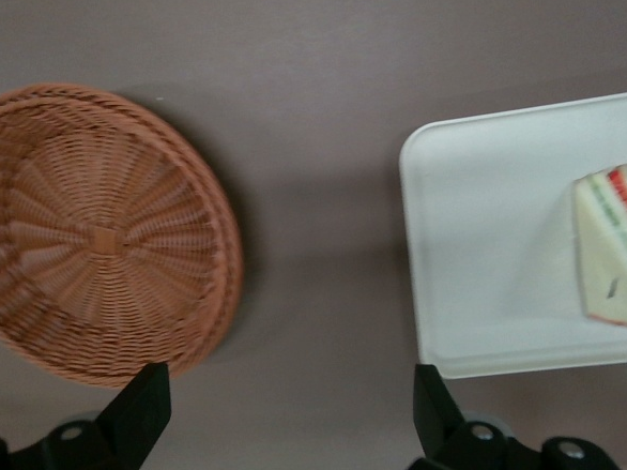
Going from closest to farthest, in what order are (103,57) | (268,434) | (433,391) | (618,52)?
1. (433,391)
2. (618,52)
3. (103,57)
4. (268,434)

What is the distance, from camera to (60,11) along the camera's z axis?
0.375 m

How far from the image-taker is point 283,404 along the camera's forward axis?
478 millimetres

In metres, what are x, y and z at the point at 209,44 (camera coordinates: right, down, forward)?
(-0.092, -0.169, 0.370)

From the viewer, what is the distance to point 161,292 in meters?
0.434

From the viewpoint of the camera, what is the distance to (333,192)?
39.9 centimetres

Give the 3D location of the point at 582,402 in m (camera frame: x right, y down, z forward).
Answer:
(0.293, 0.182, 0.439)

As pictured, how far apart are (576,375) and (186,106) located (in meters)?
0.482

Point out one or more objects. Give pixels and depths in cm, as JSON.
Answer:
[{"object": "tray", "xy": [485, 253], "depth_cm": 40.1}]

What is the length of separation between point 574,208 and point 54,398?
0.615 metres

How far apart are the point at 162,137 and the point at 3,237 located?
0.227 metres

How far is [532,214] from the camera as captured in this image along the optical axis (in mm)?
385

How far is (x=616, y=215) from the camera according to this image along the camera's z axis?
1.127 ft

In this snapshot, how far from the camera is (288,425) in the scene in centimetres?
48.6

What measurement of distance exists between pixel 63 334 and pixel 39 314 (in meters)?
0.033

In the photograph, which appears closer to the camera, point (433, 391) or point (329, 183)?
point (433, 391)

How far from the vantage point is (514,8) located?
0.337 meters

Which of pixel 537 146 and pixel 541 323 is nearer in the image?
pixel 537 146
